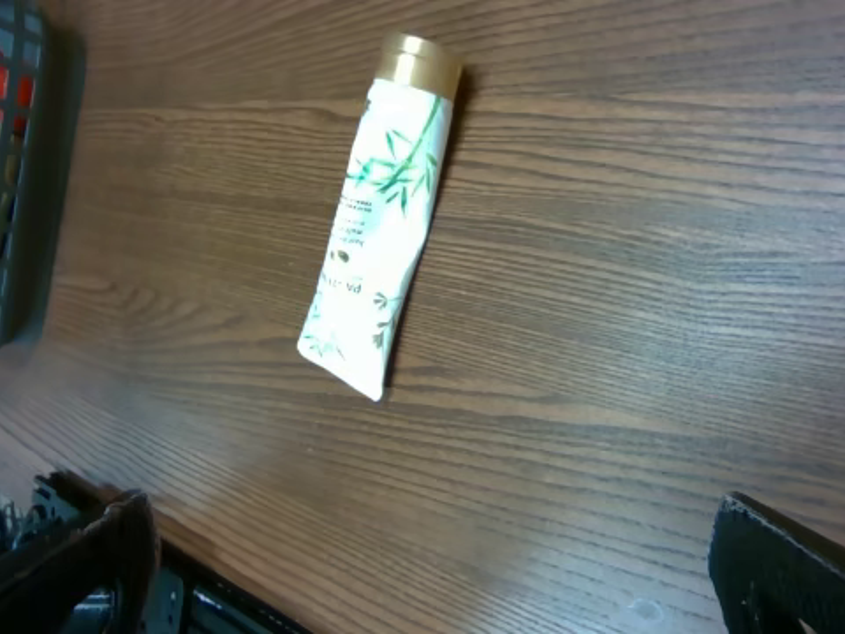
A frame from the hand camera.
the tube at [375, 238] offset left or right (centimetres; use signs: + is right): -3.5
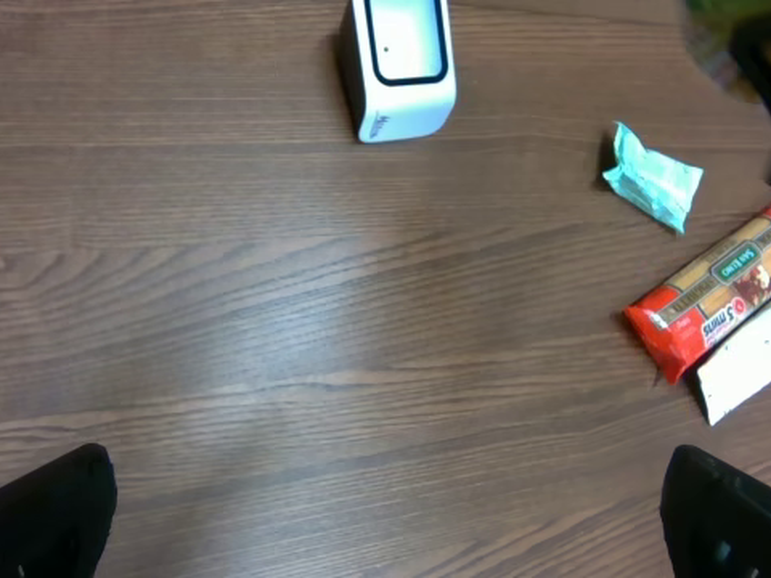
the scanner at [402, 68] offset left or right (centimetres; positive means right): 1.9
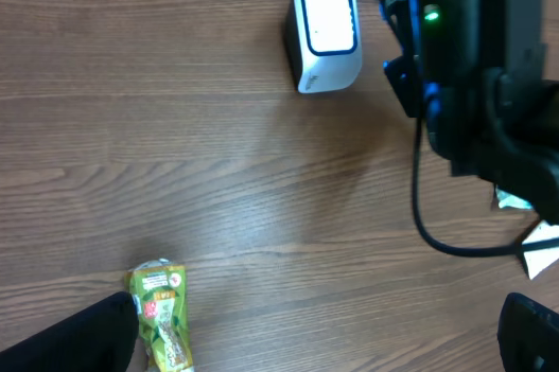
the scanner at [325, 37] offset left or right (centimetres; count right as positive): 1.6
